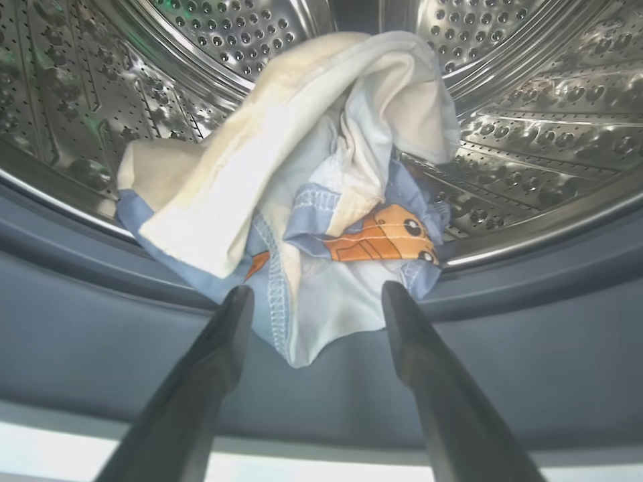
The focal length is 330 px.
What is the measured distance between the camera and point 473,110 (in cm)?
32.2

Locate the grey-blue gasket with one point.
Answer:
(567, 347)

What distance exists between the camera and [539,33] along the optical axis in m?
0.270

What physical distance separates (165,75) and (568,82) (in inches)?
14.38

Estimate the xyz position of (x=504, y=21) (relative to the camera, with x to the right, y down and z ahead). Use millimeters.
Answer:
(164, -197, 280)

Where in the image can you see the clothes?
[314, 187]

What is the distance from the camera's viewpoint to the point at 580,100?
0.828 ft

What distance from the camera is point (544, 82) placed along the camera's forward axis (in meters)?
0.277

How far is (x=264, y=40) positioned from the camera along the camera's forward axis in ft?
1.054

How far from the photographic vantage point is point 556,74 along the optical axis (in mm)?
268

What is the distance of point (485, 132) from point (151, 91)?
1.065 feet

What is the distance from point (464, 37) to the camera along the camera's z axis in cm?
29.6

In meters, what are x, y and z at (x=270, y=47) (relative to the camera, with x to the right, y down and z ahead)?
(-0.051, -0.195, 0.323)

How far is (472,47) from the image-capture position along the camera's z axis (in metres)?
0.299
